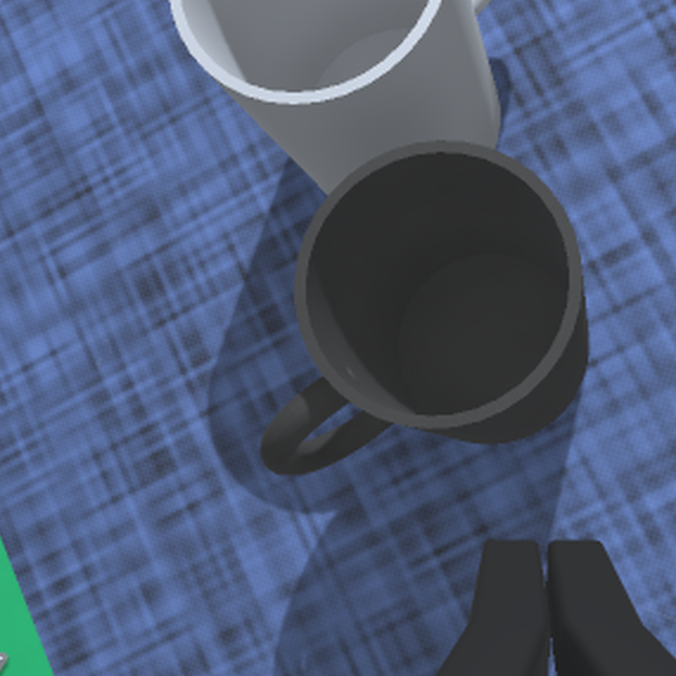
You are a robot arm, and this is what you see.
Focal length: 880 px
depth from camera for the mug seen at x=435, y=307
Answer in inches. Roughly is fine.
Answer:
12
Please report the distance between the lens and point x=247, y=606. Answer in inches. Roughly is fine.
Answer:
13
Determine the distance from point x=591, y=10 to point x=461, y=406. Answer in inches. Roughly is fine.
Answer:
6
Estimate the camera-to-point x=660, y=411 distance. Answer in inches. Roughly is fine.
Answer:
11
